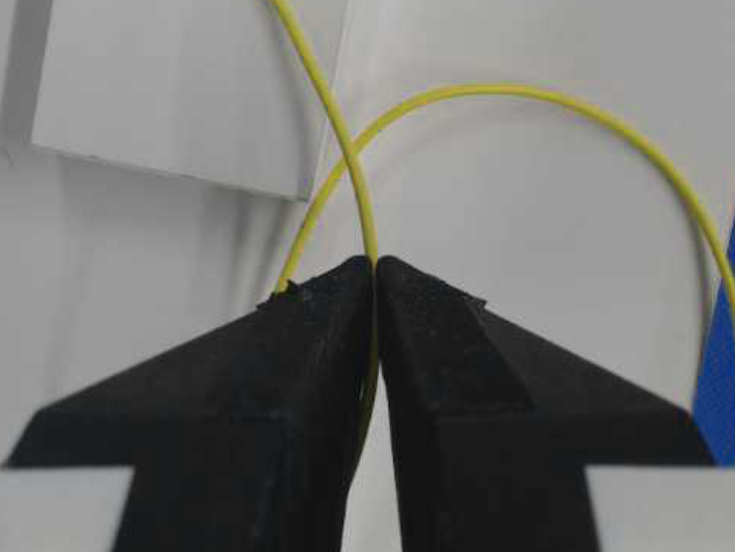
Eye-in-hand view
Of the point at (80, 438) and the solder seen at (305, 48), which sits deeper in the scene?
The farther one is the solder seen at (305, 48).

Which has the larger depth value, the point at (20, 65) or the point at (572, 376)?
That would be the point at (20, 65).

Which of the point at (122, 228) or the point at (113, 398) is the shorter distance from the camera?
It looks like the point at (113, 398) is nearer.

how far apart the solder seen at (305, 48) and the point at (572, 376)
A rough figure will do.
approx 10 centimeters

